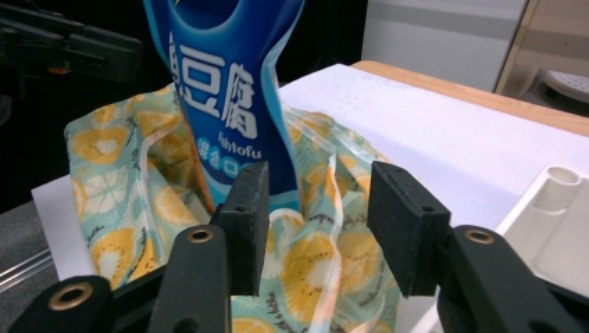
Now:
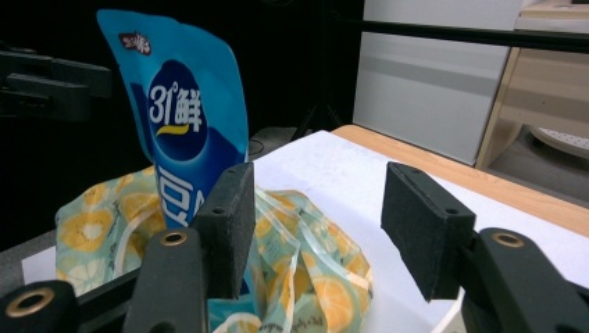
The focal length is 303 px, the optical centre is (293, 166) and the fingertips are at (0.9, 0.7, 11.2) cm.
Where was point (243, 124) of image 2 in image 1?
out of view
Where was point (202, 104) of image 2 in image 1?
out of view
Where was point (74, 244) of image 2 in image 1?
[88, 157]
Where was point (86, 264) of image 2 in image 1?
[104, 175]
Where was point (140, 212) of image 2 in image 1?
[155, 131]
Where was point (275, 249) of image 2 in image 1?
[307, 158]
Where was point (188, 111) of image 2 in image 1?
out of view
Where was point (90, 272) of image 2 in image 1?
[110, 182]
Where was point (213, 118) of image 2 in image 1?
out of view
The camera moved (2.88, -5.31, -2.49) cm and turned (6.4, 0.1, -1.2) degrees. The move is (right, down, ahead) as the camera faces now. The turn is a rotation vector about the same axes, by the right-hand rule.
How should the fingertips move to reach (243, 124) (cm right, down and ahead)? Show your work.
In image 1: out of view, so can't triangulate
Depth ≈ 15.9 cm
Right of the camera = (x - centre x) * depth / focal length = (243 - 293) * 15.9 / 303 = -2.6 cm
Down from the camera = (y - centre y) * depth / focal length = (124 - 166) * 15.9 / 303 = -2.2 cm
From the fingertips = (right, down, depth) - fingertips = (-2.6, -2.2, 15.9) - (0.9, 0.7, 11.2) = (-3.5, -2.9, 4.7) cm
Would the fingertips close on that exact spot? no
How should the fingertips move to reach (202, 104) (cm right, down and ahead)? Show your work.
In image 1: out of view, so can't triangulate
Depth ≈ 16.9 cm
Right of the camera = (x - centre x) * depth / focal length = (202 - 293) * 16.9 / 303 = -5.1 cm
Down from the camera = (y - centre y) * depth / focal length = (104 - 166) * 16.9 / 303 = -3.5 cm
From the fingertips = (right, down, depth) - fingertips = (-5.1, -3.5, 16.9) - (0.9, 0.7, 11.2) = (-6.0, -4.2, 5.7) cm
Would the fingertips close on that exact spot? no
